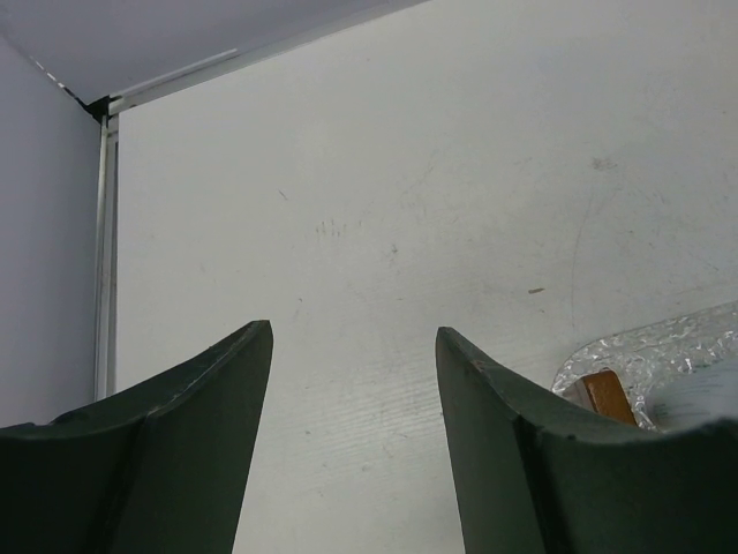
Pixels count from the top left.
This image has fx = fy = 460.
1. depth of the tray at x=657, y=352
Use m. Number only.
0.328
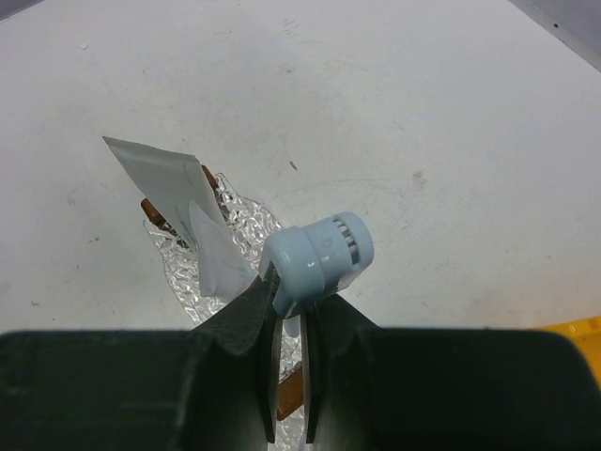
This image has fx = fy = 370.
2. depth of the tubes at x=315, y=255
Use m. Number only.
0.073
